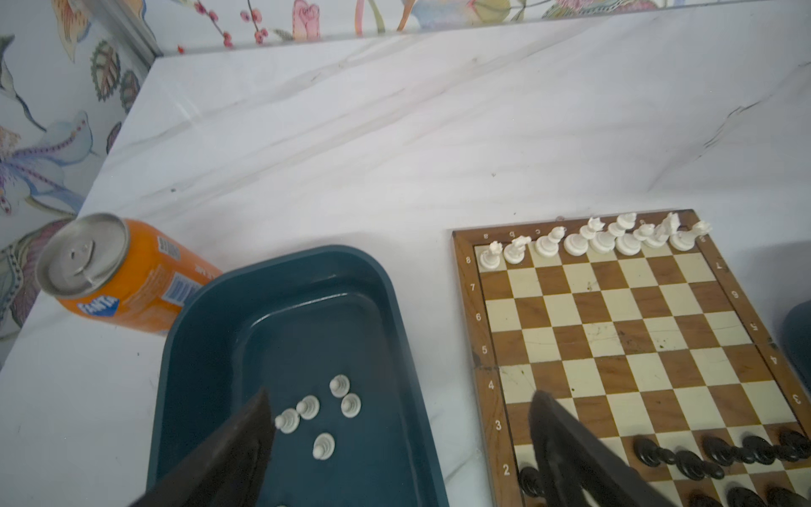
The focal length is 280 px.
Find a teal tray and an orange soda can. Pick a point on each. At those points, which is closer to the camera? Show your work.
Teal tray: pixel (297, 319), depth ≈ 26.4 cm
Orange soda can: pixel (119, 273), depth ≈ 17.1 cm
Comparison: 17.1 < 26.4
Closer to the camera: orange soda can
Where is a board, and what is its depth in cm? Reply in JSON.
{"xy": [638, 335], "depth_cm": 23.4}
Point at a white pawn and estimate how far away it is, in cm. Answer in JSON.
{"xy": [547, 247], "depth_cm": 26.1}
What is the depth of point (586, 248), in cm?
26.1
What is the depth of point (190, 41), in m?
0.490
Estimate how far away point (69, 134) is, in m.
0.383
